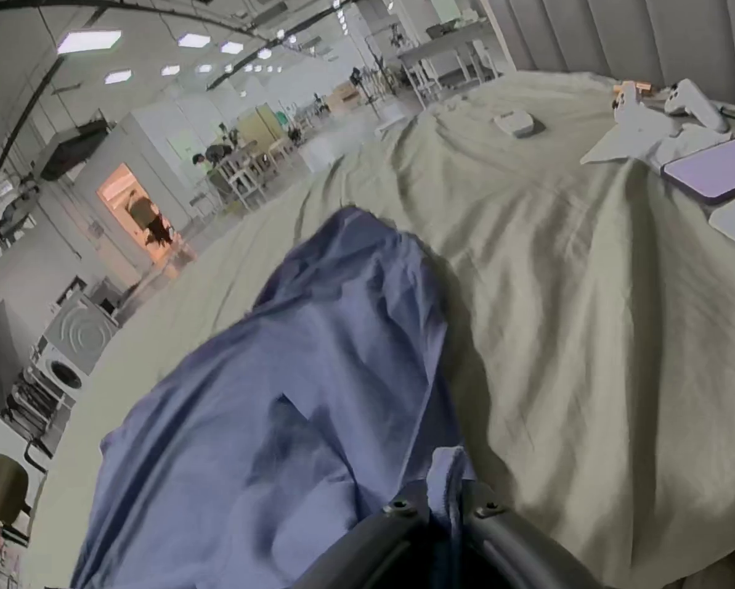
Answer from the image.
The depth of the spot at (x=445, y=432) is 0.19 meters.
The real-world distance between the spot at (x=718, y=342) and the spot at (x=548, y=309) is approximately 0.12 meters.
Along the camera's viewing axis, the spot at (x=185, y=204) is 6.72 meters out.
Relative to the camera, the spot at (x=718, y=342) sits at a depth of 0.13 meters.
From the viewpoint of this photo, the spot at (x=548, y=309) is 0.22 meters away.
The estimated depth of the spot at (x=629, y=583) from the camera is 0.08 meters.
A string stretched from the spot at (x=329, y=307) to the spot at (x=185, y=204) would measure 7.66 meters.
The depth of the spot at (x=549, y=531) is 0.12 meters.
